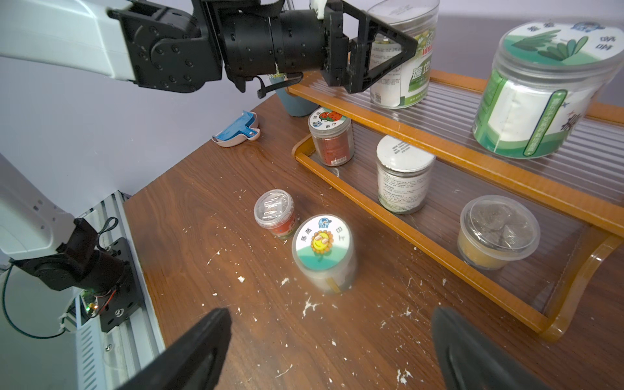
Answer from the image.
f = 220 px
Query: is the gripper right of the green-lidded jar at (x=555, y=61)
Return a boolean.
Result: False
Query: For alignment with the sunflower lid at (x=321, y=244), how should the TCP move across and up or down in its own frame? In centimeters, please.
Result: To center the sunflower lid at (x=321, y=244) on the tool axis, the gripper moves 0.1 cm left and 9.9 cm down.
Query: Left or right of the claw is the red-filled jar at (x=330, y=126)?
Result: That's right.
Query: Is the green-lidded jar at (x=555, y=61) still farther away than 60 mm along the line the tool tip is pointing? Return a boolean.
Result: True
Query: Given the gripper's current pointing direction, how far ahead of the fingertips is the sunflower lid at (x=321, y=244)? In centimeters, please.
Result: About 17.5 cm along the axis.
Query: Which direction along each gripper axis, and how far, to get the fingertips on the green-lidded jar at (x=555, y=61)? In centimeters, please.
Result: Go 17.7 cm right, 10.0 cm up and 13.1 cm forward.
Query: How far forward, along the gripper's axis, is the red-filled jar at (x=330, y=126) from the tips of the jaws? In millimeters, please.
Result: 359 mm or so.
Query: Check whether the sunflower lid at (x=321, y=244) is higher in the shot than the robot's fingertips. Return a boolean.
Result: True.
